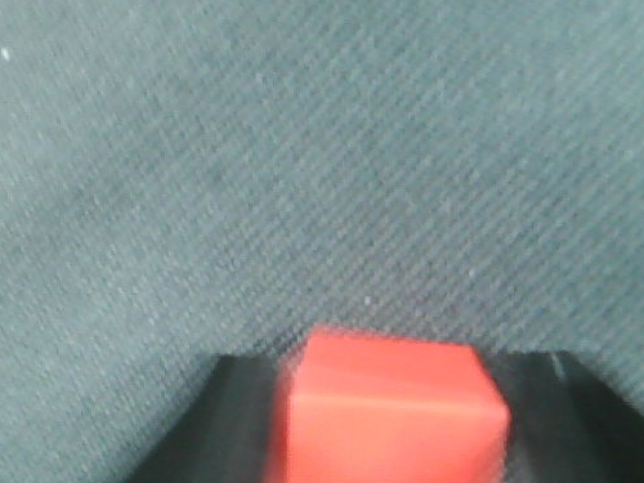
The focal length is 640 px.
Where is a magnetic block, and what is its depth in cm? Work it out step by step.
Position in the image: (392, 424)
Edge pixels: (275, 438), (501, 464)
Span in pixels = √((501 - 275)² + (464 - 438)²) = 227 px
Actual span ≈ 3.5 cm
Depth = focal length × actual span / span in pixels = 640 × 3.5 / 227 = 9.9 cm
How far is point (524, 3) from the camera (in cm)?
12.7
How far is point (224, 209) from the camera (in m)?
0.131
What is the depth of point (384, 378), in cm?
10.4
